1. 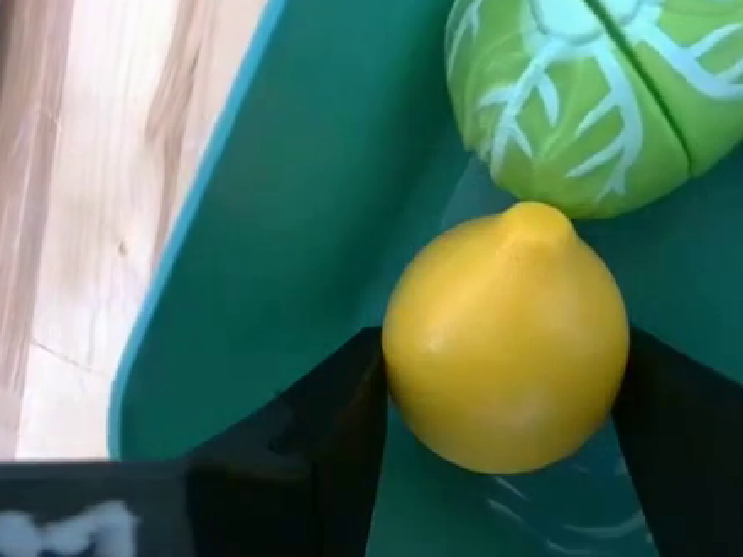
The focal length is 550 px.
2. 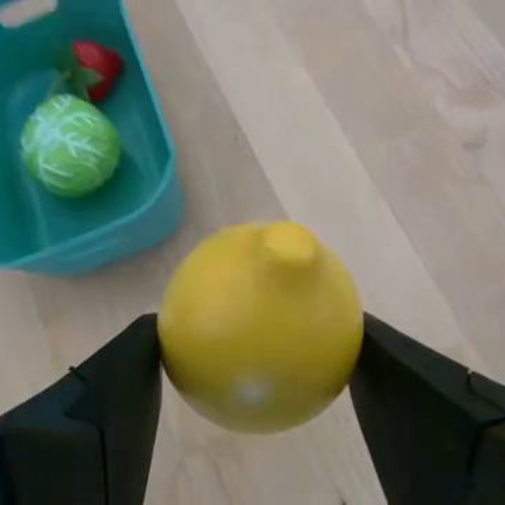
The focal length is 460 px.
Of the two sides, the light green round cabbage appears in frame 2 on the left.
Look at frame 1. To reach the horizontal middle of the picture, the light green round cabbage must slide left.
